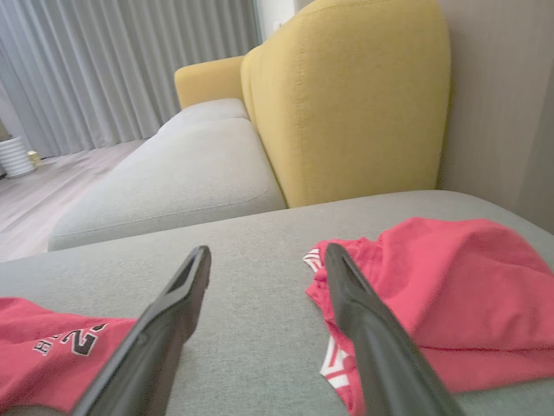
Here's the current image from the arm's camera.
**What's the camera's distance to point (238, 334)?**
243 millimetres.

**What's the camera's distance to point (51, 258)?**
429 millimetres.

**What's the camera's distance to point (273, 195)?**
677 millimetres.

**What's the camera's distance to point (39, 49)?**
3111 millimetres.

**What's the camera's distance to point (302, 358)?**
218 millimetres.

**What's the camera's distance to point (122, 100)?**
3437 millimetres.

